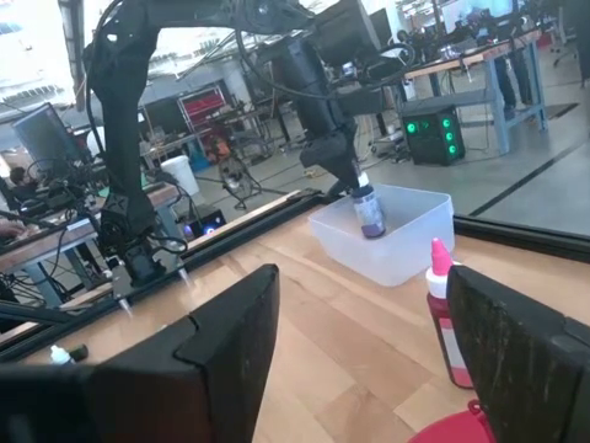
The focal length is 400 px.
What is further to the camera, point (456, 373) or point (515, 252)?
point (515, 252)

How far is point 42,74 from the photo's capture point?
3.987 meters

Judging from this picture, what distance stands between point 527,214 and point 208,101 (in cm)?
355.8

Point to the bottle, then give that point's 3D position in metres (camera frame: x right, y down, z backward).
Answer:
(369, 213), at (0.107, -0.012, -0.560)

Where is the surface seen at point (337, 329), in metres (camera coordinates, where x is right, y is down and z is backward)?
(0.046, 0.115, -0.424)

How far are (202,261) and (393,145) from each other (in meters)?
3.587

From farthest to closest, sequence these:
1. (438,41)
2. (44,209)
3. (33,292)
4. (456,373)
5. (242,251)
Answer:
(438,41)
(44,209)
(33,292)
(242,251)
(456,373)

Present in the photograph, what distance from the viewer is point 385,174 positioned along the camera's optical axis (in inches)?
151.61

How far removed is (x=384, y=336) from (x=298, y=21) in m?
0.376

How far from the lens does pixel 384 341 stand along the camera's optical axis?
377 mm

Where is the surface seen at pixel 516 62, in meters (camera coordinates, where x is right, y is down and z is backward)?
(1.990, -1.430, -3.375)

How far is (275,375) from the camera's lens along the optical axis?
15.46 inches

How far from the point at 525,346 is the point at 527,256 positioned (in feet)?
1.313

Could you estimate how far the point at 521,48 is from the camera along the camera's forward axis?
321.7cm

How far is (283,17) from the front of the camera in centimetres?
47.9

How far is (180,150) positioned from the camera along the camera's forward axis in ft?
14.888

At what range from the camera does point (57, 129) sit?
2137 mm

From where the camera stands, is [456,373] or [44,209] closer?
[456,373]
